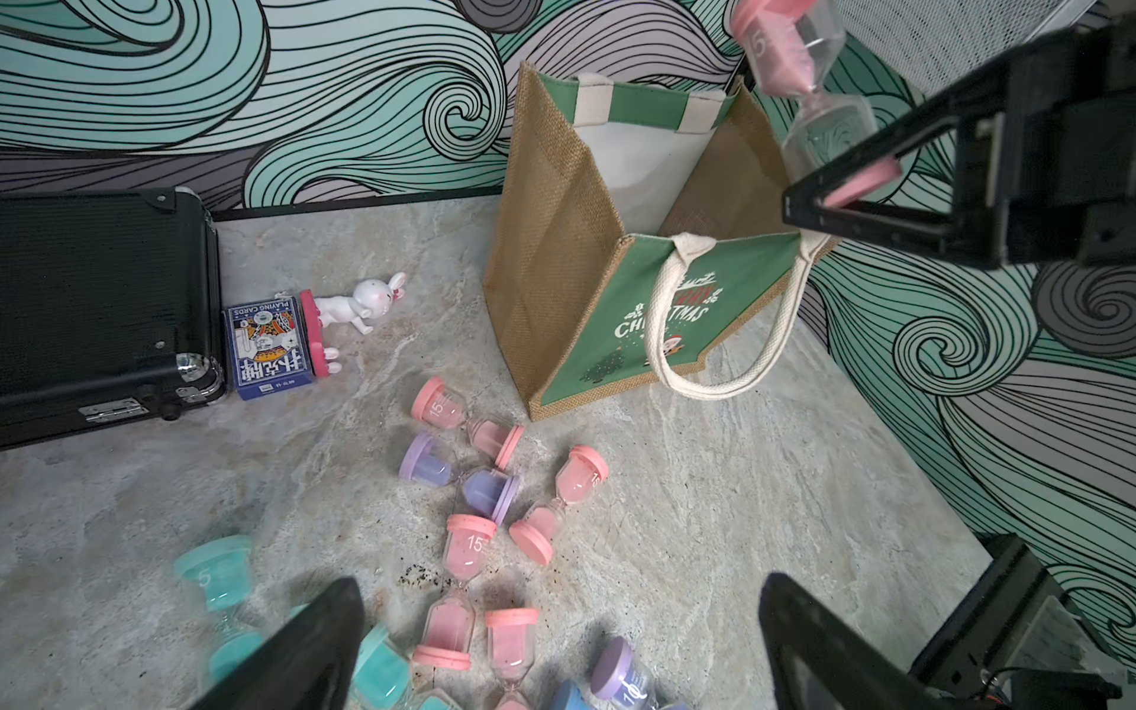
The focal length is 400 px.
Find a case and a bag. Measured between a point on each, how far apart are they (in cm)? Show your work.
Case: pixel (91, 289), depth ≈ 31.8 cm
Bag: pixel (552, 265), depth ≈ 32.2 cm
Difference across the image ≈ 37.0 cm
Depth difference = 32.2 − 31.8 = 0.4 cm
Total distance = √(difference across the image² + depth difference²) = √(37.0² + 0.4²) = 37.0 cm
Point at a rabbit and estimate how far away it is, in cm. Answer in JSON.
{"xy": [362, 300], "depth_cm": 40.7}
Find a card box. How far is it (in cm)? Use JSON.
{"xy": [267, 344], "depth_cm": 37.5}
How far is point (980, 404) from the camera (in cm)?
53.8
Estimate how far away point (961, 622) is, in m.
0.447
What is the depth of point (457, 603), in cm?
31.1
